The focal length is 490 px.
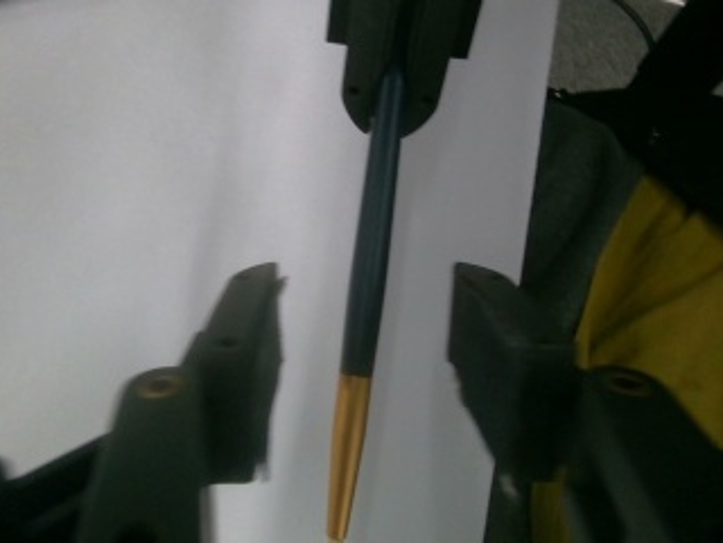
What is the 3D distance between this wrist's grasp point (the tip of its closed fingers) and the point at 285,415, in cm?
7.1

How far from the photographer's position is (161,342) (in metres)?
0.162

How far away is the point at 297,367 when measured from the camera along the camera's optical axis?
0.558 feet

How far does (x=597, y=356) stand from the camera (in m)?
0.270

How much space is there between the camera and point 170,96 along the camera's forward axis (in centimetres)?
18.2

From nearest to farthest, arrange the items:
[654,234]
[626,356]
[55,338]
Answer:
[55,338] < [626,356] < [654,234]

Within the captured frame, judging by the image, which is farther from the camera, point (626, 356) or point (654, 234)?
point (654, 234)

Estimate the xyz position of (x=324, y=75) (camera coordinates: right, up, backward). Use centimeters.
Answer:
(-1.5, 7.9, -19.7)

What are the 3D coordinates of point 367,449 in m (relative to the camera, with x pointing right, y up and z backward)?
(0.002, -0.061, -0.169)

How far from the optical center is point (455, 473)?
0.567 ft

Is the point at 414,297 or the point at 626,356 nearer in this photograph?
the point at 414,297

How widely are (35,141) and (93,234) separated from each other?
1.66 inches

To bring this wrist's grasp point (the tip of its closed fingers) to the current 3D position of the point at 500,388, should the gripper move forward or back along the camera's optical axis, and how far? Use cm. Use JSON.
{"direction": "back", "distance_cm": 3.6}

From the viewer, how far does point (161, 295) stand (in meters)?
0.166

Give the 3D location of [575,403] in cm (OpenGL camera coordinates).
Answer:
(3.0, -1.9, -7.3)

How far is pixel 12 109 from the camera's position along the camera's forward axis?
0.169 m

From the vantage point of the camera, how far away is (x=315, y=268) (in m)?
0.179

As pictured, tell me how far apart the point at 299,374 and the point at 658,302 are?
19.8cm

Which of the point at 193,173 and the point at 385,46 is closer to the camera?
the point at 385,46

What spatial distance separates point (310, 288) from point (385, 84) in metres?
0.085

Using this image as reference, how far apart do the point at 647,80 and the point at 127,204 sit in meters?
0.419

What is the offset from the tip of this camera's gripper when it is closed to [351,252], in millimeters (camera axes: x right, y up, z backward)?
(-4, 15, -69)

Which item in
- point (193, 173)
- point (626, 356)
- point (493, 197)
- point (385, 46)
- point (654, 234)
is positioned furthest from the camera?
point (654, 234)

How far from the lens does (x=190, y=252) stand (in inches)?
6.73

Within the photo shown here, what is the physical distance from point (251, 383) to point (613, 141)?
31.4 centimetres

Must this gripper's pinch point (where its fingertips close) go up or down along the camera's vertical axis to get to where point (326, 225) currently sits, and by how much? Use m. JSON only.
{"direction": "up", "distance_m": 0.025}

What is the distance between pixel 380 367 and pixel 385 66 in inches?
4.09
